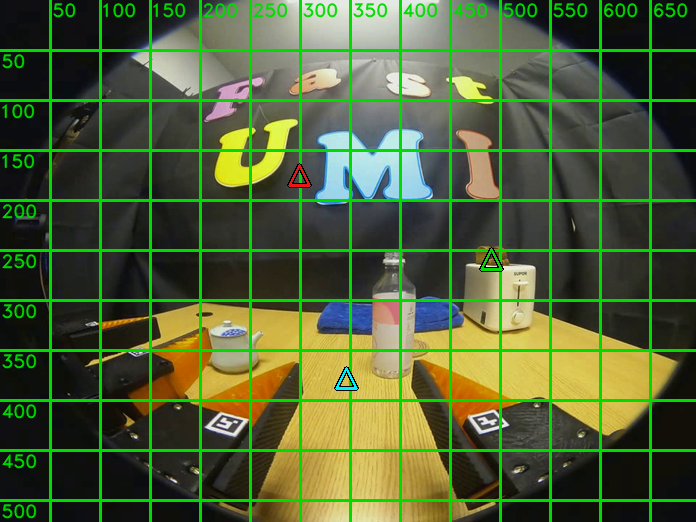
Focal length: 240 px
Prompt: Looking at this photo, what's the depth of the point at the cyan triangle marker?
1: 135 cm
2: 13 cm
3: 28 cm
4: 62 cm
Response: 3

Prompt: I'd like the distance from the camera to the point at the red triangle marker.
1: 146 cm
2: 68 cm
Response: 2

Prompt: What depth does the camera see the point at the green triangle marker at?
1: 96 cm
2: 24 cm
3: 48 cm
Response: 3

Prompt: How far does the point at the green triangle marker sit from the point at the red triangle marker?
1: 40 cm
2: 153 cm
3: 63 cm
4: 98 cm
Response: 3

